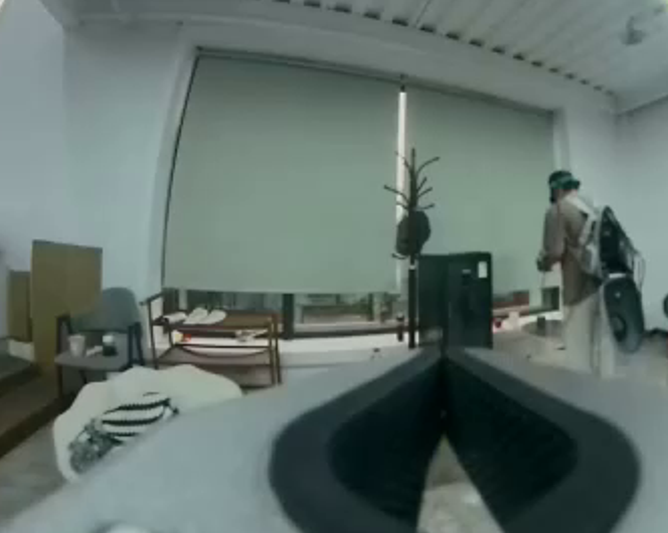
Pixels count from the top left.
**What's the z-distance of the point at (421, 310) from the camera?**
1.98 meters

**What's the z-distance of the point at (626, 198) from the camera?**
2.25 meters

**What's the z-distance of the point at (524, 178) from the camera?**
2.31 meters

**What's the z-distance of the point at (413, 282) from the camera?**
1.79 meters

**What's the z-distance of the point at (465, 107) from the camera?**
2.20 meters

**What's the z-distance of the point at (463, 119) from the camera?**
2.21 meters

